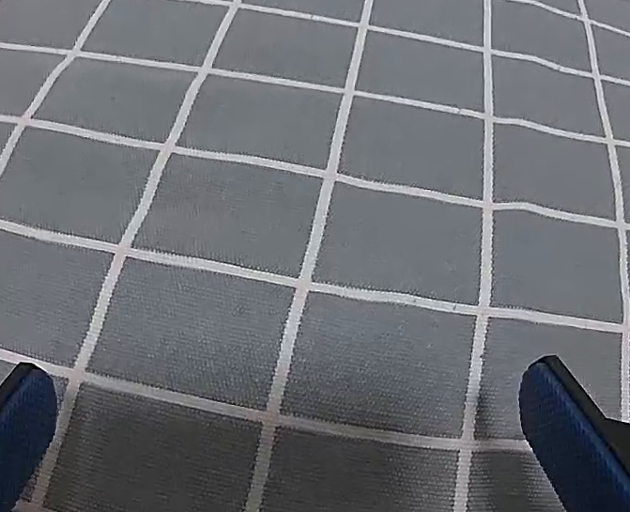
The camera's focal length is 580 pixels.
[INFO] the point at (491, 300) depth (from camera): 15.8 cm
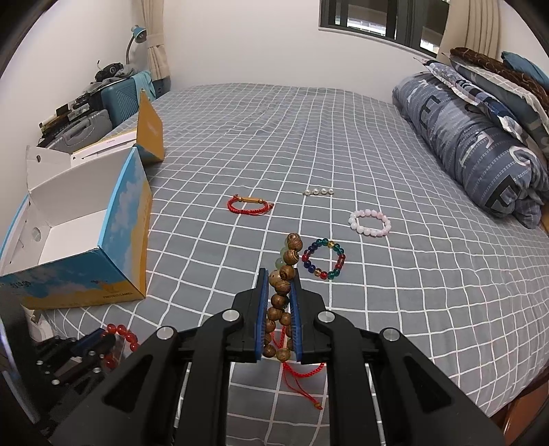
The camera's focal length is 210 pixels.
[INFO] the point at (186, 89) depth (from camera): 103.2 cm
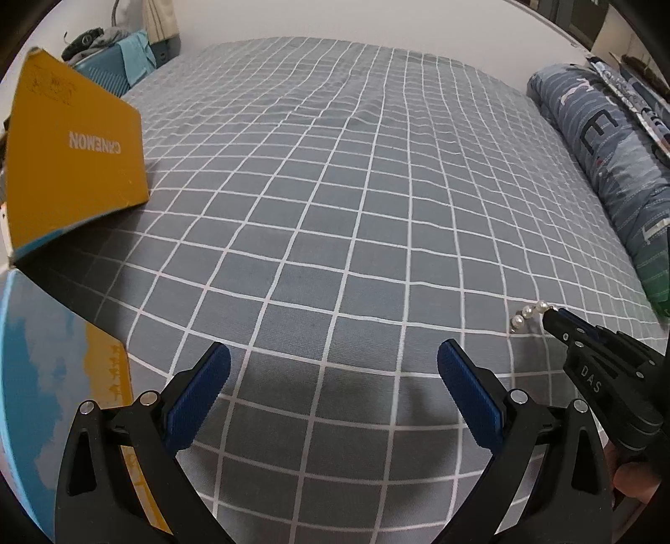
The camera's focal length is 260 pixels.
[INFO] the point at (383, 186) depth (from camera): 26.9 cm
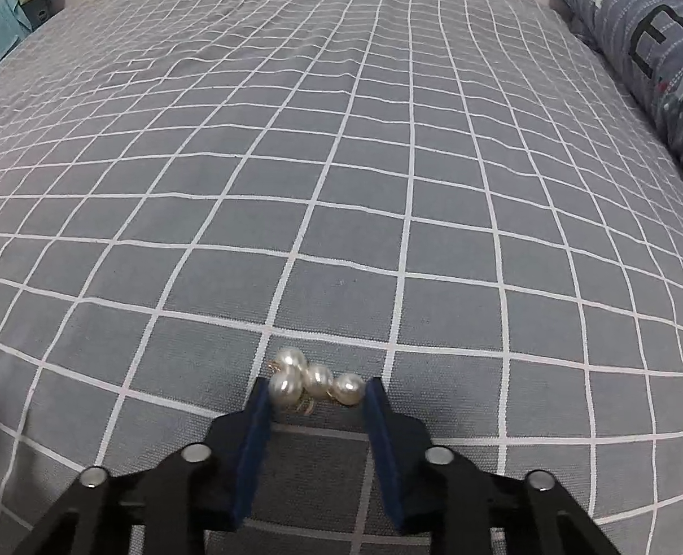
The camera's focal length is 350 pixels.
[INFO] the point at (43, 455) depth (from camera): 8.8 cm
